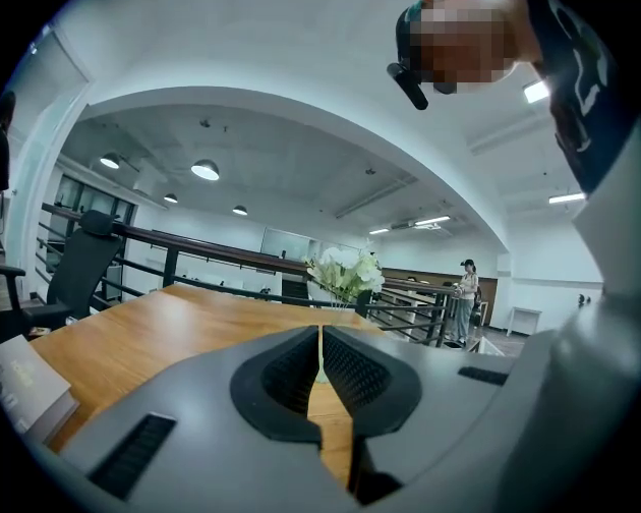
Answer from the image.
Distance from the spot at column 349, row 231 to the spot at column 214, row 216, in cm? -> Roughly 552.0 centimetres in a straight line.
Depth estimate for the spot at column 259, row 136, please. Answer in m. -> I'd estimate 2.585 metres.
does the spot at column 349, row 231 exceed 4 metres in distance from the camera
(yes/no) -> yes
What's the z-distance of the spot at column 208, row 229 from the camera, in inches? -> Its depth is about 201.9 inches.
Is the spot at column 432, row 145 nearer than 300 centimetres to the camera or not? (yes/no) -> yes
